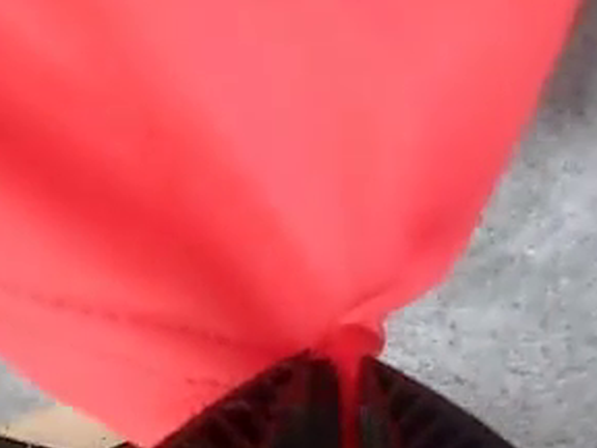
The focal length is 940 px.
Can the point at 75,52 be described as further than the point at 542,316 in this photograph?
No

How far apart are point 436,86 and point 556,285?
2.12 inches

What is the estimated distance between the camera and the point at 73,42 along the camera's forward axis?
141 mm

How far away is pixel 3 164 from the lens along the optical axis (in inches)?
6.13

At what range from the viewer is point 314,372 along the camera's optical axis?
0.135 metres

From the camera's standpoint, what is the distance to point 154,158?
0.499 feet

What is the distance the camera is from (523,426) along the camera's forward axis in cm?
20.0

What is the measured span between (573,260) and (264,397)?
6.4 cm

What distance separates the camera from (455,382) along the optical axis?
0.632 feet

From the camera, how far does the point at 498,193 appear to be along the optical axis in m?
0.152

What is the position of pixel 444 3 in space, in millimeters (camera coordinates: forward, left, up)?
(121, -19, 28)

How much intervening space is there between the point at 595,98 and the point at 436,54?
27 millimetres

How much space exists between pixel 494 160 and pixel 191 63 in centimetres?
4.6

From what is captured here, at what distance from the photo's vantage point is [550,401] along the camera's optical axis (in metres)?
0.191

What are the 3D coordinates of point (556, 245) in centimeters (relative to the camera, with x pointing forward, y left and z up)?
(15.8, -4.4, -0.4)

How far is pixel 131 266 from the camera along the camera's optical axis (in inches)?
6.46

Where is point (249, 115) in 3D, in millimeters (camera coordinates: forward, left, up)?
(141, 7, 16)

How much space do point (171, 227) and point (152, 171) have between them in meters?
0.010
